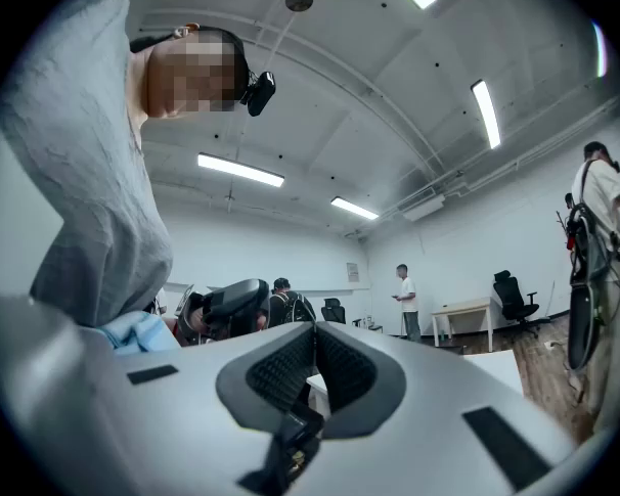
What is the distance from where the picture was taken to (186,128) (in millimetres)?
1593

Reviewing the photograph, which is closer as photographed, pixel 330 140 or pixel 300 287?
pixel 330 140

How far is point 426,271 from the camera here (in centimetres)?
309.8

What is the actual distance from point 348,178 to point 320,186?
57.9 cm

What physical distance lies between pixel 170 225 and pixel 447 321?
5.958m

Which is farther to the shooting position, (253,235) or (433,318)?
(253,235)

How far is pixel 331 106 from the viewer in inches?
65.19

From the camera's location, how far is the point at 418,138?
1975 millimetres

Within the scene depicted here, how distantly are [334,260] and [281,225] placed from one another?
1.664 meters

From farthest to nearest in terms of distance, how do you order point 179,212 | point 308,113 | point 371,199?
1. point 371,199
2. point 179,212
3. point 308,113

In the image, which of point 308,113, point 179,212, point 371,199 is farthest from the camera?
point 371,199

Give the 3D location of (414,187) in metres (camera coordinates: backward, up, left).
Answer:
(-3.051, 1.409, -2.442)

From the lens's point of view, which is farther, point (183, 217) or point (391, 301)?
point (391, 301)

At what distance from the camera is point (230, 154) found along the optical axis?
2175mm

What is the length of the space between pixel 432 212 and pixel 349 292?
2.989 meters

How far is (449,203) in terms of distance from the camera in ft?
8.848

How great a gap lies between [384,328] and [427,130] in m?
4.702

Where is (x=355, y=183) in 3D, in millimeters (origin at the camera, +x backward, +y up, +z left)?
(-2993, 1339, -943)

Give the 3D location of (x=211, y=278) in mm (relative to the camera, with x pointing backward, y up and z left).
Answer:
(-2554, -568, 1822)

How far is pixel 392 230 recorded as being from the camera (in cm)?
405.7

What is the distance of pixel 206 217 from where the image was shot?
2.780 meters

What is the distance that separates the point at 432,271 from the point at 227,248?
4465mm

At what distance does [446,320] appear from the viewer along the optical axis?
2.476 m
